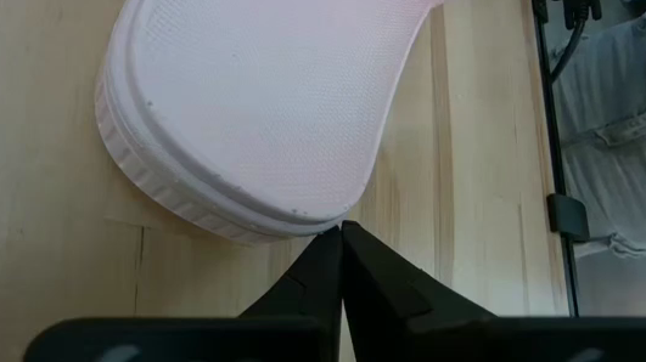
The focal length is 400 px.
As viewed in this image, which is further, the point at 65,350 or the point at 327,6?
the point at 327,6

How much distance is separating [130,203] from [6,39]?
0.049 metres

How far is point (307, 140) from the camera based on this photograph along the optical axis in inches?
4.25

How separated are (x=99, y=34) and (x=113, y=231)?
0.054m

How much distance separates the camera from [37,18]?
0.306 ft

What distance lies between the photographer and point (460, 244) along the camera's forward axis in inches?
7.82

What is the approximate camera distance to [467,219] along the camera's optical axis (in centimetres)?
20.8

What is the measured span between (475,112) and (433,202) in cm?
7.6

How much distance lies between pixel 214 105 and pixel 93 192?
0.038 metres

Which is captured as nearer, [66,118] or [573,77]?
[66,118]

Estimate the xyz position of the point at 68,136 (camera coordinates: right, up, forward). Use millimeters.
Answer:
(-63, 11, 94)

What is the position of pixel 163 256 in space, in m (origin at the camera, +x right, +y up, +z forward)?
(-0.043, -0.020, 0.104)

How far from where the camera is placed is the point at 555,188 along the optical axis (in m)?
0.290

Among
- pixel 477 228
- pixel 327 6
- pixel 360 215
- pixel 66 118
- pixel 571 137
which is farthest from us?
pixel 571 137

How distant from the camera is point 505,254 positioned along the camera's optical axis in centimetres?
22.6

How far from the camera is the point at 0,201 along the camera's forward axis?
0.271 feet

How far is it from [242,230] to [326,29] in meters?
0.066

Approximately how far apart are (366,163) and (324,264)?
0.052 meters

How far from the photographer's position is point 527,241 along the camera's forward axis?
0.813 feet

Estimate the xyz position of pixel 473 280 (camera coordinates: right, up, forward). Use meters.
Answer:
(0.075, -0.049, 0.201)

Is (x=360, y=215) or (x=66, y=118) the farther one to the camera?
(x=360, y=215)

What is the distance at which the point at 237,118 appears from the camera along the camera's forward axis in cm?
9.5

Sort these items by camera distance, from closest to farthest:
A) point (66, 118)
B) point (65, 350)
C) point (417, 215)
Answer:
point (65, 350), point (66, 118), point (417, 215)
